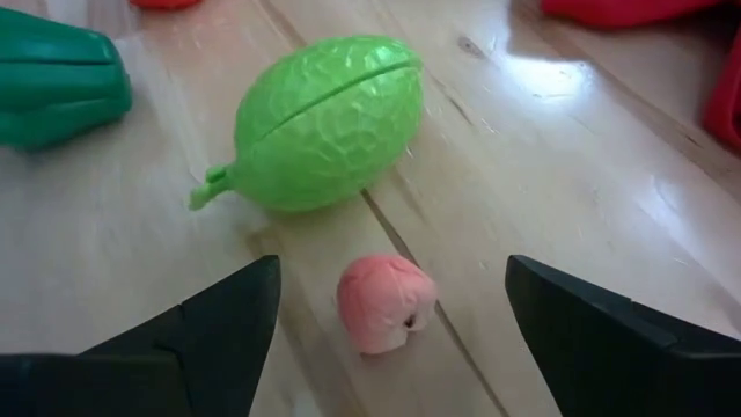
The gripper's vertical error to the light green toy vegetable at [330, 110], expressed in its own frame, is 4.4 cm up.
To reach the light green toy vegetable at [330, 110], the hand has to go left.
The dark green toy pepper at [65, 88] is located 13.0 cm from the end effector's fingertips.
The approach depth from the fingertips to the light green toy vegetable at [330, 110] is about 0.9 cm.
